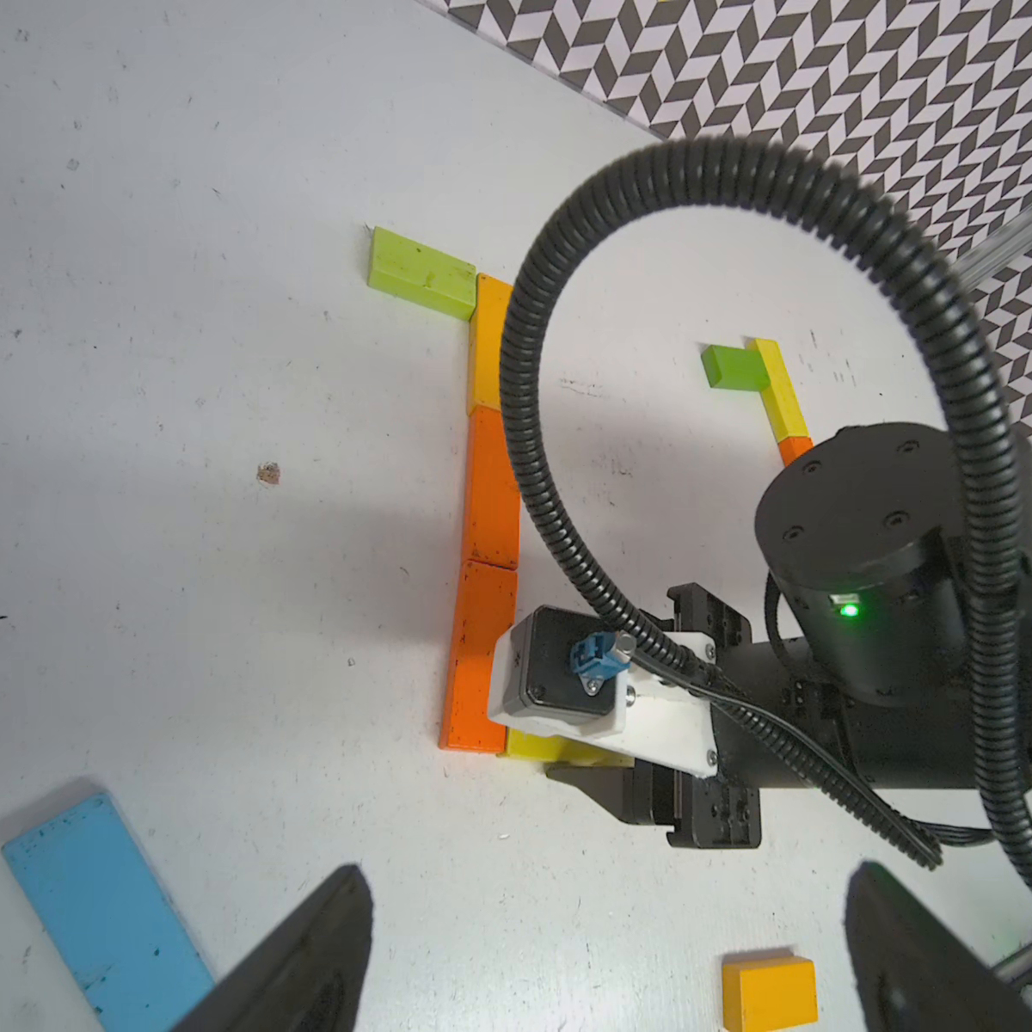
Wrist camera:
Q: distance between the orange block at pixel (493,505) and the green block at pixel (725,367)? 10.0 inches.
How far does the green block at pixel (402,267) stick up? 0.7 inches.
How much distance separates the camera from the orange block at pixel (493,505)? 12.6 inches.
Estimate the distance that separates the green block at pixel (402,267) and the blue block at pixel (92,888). 11.9 inches.
